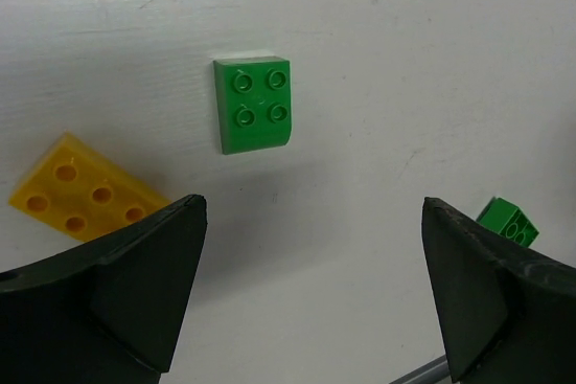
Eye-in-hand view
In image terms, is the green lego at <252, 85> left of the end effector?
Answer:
yes
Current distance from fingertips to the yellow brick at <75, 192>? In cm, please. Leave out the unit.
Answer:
9.9
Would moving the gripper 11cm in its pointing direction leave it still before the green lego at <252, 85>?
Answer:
no
